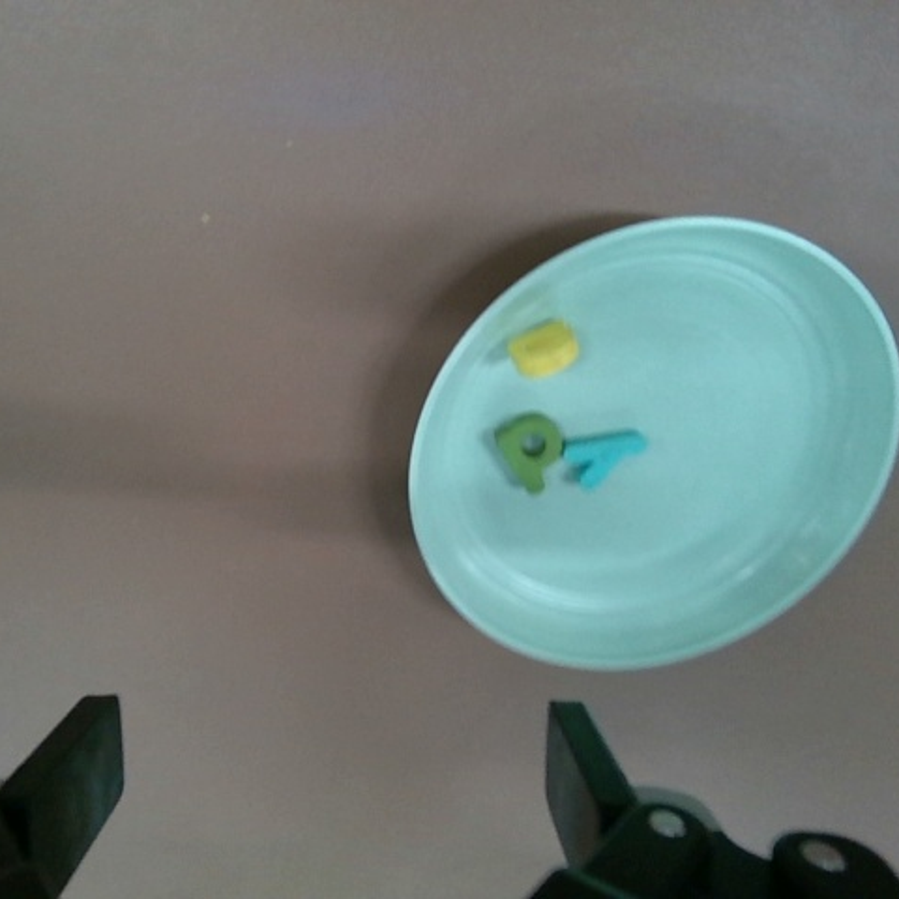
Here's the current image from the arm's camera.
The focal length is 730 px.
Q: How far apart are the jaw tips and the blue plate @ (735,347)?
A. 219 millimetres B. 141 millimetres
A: A
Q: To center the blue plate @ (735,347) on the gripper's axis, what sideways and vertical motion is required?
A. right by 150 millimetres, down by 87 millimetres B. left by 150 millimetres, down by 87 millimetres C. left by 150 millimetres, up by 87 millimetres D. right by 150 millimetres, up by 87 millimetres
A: D
